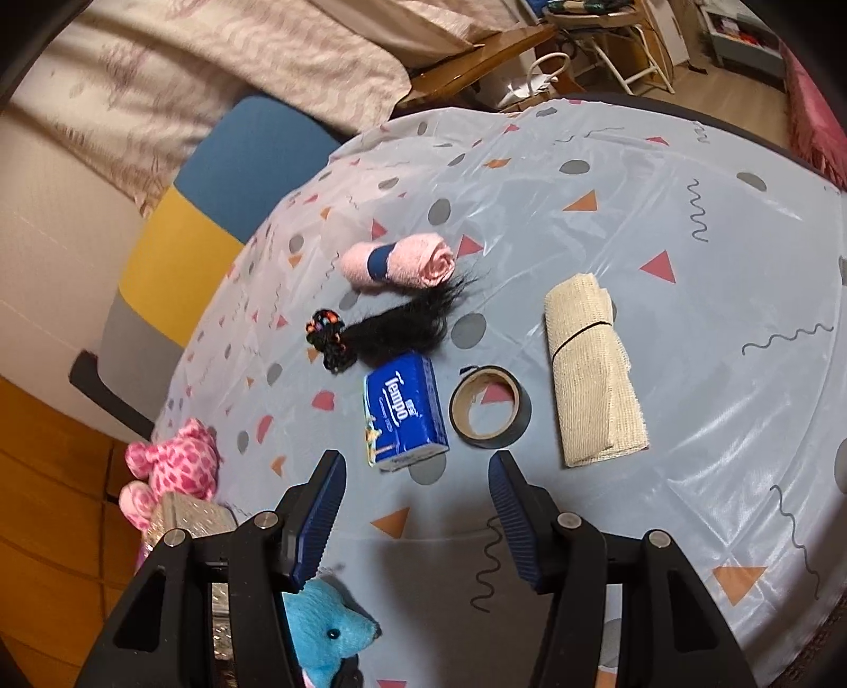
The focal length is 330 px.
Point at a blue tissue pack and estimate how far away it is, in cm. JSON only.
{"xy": [404, 421], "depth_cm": 21.1}
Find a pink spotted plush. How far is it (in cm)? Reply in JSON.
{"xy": [180, 464], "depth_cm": 33.5}
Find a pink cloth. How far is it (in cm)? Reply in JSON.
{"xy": [422, 261], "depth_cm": 26.1}
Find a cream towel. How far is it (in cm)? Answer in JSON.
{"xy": [601, 421], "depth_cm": 12.7}
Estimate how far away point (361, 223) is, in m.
0.369
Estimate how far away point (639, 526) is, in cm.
12.1
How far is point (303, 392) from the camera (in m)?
0.340
